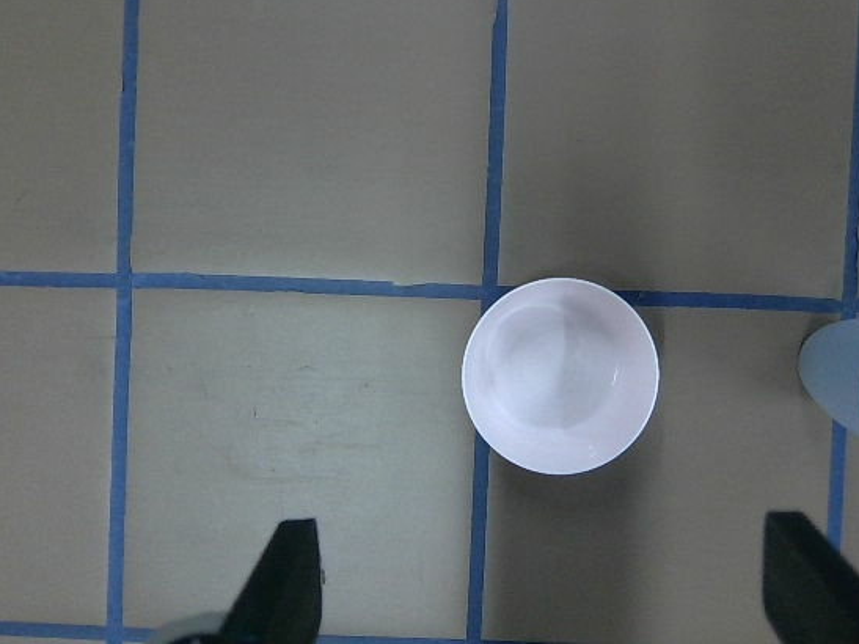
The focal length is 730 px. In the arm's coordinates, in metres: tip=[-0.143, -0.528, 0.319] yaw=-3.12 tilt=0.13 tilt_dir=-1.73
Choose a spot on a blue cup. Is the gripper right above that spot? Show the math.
Blue cup: pixel (855, 365)
Where the gripper would land: (492, 366)
Gap right in the image ≈ 0.196 m
Gap up in the image ≈ 0.006 m
Image right, in the arm's axes = (cos(yaw), sin(yaw)) = (cos(-3.12), sin(-3.12)) = (-1.000, -0.022)
Image up, in the arm's axes = (-sin(yaw), cos(yaw)) = (0.022, -1.000)
Move = gap right × image right + gap up × image up = 0.196 × (-1.000, -0.022) + 0.006 × (0.022, -1.000) = (-0.196, -0.010) m
New position = tip + move = (-0.143, -0.528) + (-0.196, -0.010) = (-0.339, -0.538) m
Distance to move = √((-0.196)² + (-0.010)²) = 0.196 m
Lined up (within 0.02 m)? 0.196 ≥ 0.02, so no
